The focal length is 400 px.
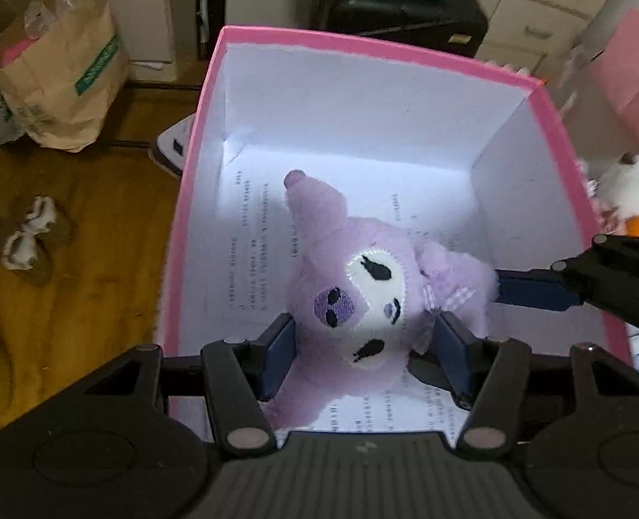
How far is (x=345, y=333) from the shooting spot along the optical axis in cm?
15.2

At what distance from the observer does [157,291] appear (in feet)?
2.947

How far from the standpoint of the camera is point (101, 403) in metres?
0.068

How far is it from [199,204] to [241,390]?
0.125 meters

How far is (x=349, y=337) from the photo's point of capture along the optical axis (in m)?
0.152

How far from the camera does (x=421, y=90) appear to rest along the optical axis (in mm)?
233

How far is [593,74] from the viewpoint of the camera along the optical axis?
820 mm

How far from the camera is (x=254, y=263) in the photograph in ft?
0.837

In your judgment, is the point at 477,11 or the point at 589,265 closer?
the point at 589,265

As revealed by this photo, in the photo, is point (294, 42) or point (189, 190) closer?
point (189, 190)

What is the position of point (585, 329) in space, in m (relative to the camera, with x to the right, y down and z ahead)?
(0.143, 0.041, 0.183)

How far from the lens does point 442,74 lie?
0.719ft

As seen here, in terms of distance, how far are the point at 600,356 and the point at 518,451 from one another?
0.044 m

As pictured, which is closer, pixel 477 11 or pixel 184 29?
pixel 477 11

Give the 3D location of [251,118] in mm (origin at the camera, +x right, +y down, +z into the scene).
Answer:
(-47, -94, 258)

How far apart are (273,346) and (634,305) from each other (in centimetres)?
14.1

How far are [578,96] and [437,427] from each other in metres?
1.187

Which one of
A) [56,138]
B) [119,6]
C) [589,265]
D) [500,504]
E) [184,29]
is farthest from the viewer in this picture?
[184,29]

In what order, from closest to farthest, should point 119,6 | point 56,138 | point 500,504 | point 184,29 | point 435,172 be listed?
point 500,504
point 435,172
point 56,138
point 119,6
point 184,29

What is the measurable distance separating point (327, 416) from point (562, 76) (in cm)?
120.7

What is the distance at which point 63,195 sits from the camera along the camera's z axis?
3.120ft

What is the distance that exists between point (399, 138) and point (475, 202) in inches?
3.26

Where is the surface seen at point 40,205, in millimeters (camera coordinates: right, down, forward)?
(-741, -123, 871)
